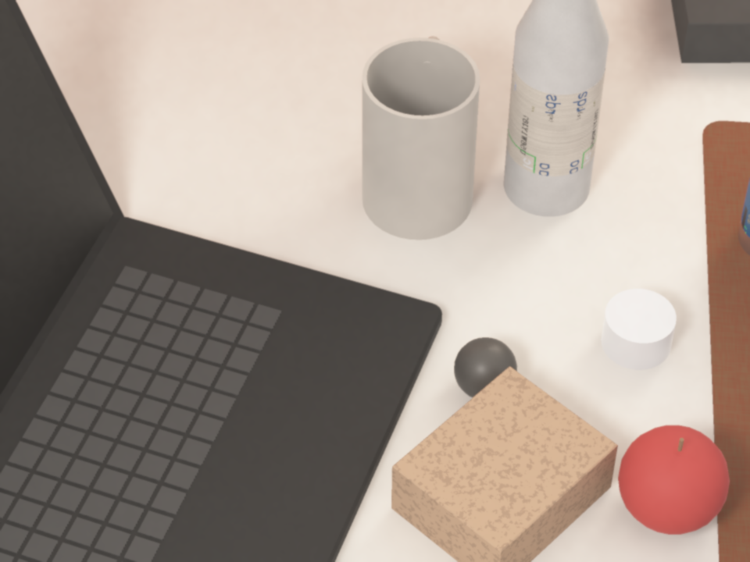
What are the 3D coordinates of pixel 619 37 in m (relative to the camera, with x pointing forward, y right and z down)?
(1.453, 0.182, -0.182)

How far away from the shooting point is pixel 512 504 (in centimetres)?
112.5

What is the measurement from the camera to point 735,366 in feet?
4.09

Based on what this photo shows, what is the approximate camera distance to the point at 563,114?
1260 mm

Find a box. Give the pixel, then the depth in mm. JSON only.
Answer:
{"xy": [503, 474], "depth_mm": 1139}

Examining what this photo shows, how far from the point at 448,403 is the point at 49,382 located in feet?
0.82

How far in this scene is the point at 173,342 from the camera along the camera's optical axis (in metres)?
1.25

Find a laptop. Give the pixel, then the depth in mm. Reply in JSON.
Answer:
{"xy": [173, 368], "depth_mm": 1230}

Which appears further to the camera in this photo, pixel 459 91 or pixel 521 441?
pixel 459 91

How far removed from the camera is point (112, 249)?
4.254 ft

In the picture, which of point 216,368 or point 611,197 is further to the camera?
point 611,197

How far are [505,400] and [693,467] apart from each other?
0.12 metres

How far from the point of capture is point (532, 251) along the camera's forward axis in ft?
4.31

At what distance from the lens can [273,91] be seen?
1.41 m

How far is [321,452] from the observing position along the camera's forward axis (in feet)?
3.90

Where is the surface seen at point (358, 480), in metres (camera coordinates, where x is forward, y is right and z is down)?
(1.176, -0.010, 0.120)

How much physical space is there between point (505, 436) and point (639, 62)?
394 mm

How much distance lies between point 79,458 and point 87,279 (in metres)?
0.14

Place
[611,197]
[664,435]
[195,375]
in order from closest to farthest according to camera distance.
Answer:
1. [664,435]
2. [195,375]
3. [611,197]
